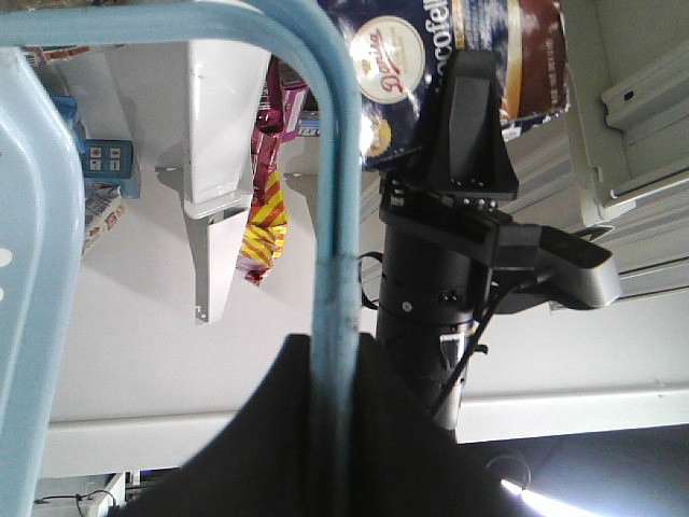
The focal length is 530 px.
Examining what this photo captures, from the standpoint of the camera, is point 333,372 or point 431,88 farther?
point 431,88

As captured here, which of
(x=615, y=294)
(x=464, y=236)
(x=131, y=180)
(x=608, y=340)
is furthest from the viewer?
(x=608, y=340)

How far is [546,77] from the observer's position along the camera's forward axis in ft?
1.021

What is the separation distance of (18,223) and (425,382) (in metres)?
0.234

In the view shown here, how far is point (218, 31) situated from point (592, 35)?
412 millimetres

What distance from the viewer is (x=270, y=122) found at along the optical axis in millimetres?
464

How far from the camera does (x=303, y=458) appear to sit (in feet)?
0.295

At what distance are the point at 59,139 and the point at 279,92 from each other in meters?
0.285

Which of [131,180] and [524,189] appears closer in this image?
[524,189]

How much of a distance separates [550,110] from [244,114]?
185 millimetres

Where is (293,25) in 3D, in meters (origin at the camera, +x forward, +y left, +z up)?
(0.100, 0.008, 0.040)

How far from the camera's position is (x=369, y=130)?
285mm

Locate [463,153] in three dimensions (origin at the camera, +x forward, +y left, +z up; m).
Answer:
(0.291, -0.071, 0.045)

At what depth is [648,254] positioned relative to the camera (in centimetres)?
72.5

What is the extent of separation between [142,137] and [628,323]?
4.413 ft

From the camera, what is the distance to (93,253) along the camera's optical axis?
1194 millimetres

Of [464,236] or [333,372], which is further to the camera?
[464,236]

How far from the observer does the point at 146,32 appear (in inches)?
4.63

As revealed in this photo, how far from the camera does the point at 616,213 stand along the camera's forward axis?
40.1 cm

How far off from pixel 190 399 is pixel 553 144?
3.343ft

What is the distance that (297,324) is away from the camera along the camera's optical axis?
1276 mm

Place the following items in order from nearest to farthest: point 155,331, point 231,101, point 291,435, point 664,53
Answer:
point 291,435
point 231,101
point 664,53
point 155,331

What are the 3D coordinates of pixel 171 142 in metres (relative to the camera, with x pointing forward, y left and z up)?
(1.039, 0.319, 0.183)
